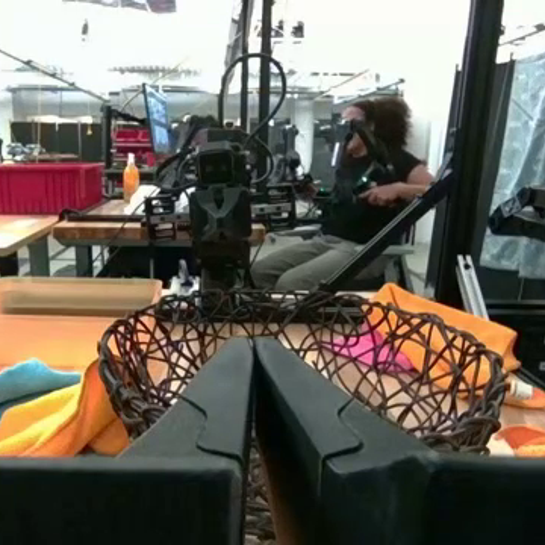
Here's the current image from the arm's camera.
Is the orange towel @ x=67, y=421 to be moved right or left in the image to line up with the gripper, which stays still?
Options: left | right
right
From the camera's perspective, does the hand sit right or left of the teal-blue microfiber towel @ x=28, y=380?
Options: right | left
right
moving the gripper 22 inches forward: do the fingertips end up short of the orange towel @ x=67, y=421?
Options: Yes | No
No
